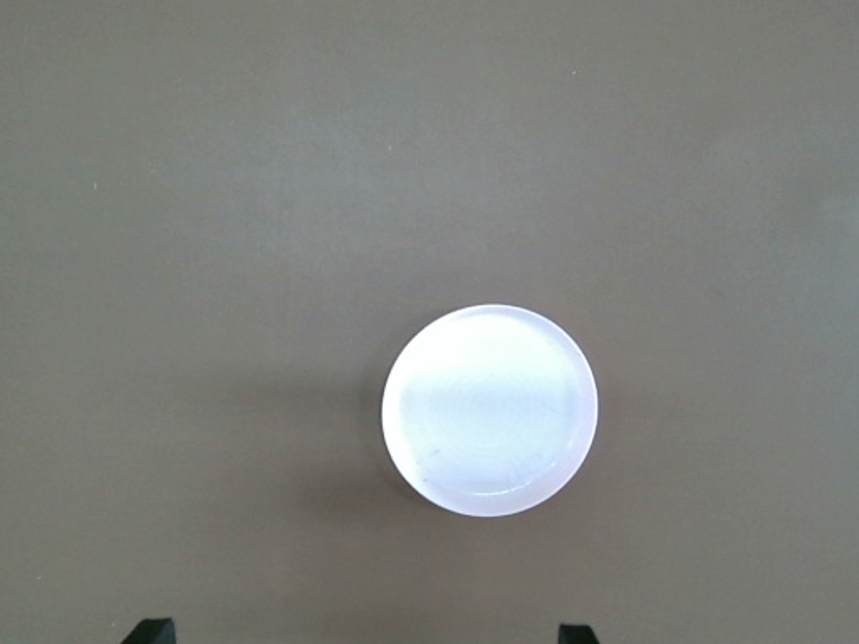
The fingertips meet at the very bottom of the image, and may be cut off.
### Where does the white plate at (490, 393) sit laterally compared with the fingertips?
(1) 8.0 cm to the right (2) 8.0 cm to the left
1

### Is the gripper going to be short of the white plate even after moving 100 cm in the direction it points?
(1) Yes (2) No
2

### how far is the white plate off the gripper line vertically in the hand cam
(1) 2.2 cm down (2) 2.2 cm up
2

